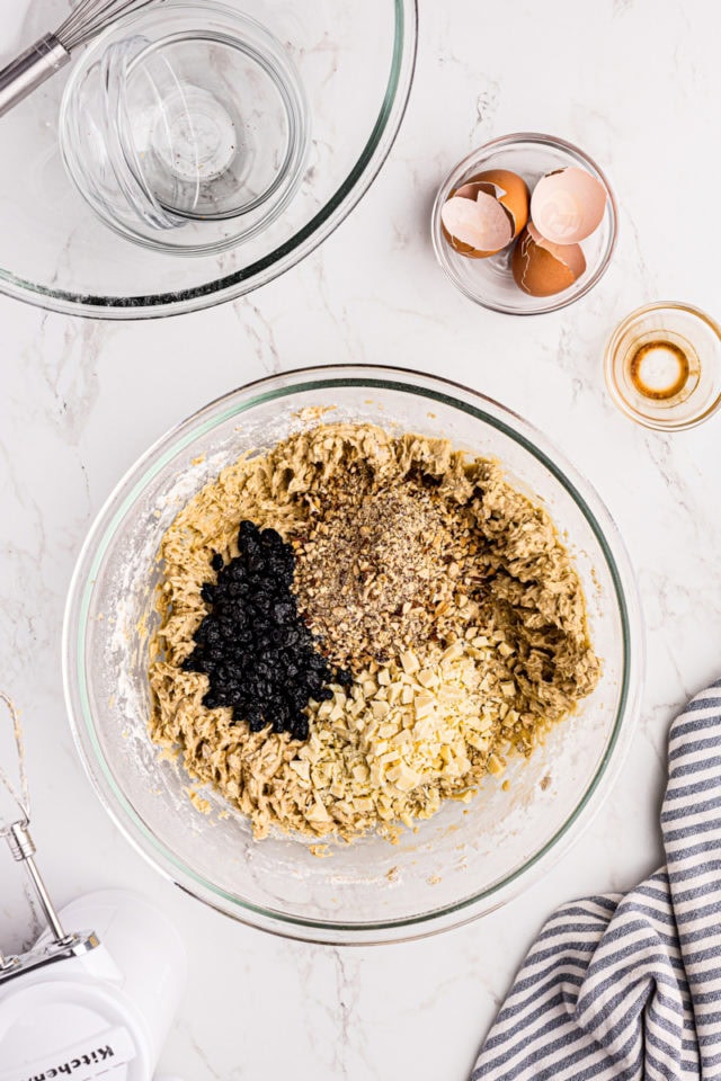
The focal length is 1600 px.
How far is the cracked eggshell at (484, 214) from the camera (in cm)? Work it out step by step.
Endpoints: (440, 214), (528, 214)
Actual span ≈ 4.7 cm
Span in the image = 528 - 440 = 88 px
Depth = focal length × actual span / span in the image = 1600 × 4.7 / 88 = 85.5 cm
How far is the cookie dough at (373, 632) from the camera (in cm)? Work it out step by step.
Endpoints: (149, 663), (599, 663)
Actual span ≈ 24.6 cm
Span in the image = 599 - 149 = 450 px
Depth = focal length × actual span / span in the image = 1600 × 24.6 / 450 = 87.5 cm
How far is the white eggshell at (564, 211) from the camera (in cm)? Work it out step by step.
Endpoints: (568, 166), (568, 246)
Actual span ≈ 4.3 cm
Span in the image = 246 - 166 = 80 px
Depth = focal length × actual span / span in the image = 1600 × 4.3 / 80 = 86.0 cm
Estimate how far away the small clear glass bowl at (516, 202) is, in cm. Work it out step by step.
Endpoints: (431, 224), (618, 224)
Actual span ≈ 10.3 cm
Span in the image = 618 - 431 = 187 px
Depth = focal length × actual span / span in the image = 1600 × 10.3 / 187 = 88.1 cm
